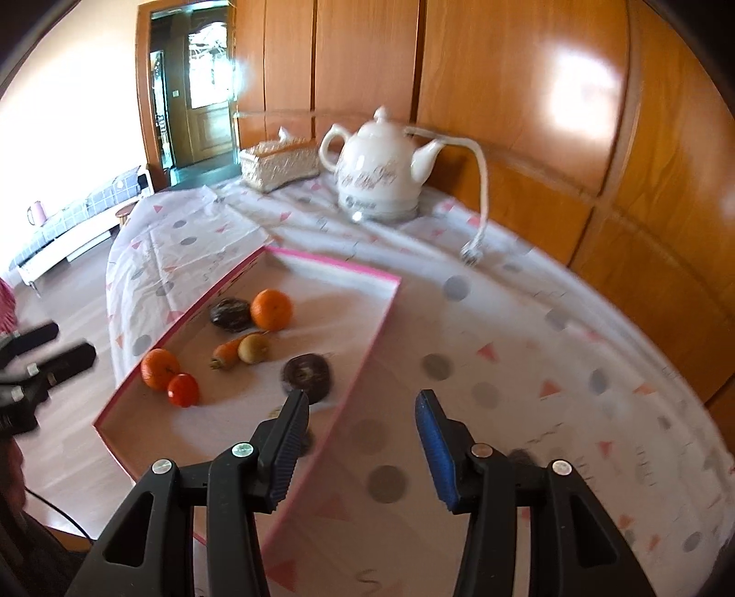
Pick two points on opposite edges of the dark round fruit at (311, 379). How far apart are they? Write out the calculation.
Physical span ≈ 4.1 cm
Edges: (281, 379), (331, 379)
Apparent span = 331 − 281 = 50 px
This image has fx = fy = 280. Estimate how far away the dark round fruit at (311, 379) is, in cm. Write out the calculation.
Depth = focal length × physical span ÷ apparent span = 280 × 4.1 ÷ 50 = 23.0 cm
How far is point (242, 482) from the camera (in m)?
0.06
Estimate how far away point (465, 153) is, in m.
0.41
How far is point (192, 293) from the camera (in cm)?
32.0
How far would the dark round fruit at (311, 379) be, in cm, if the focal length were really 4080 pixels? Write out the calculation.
Depth = focal length × physical span ÷ apparent span = 4080 × 4.1 ÷ 50 = 334.6 cm
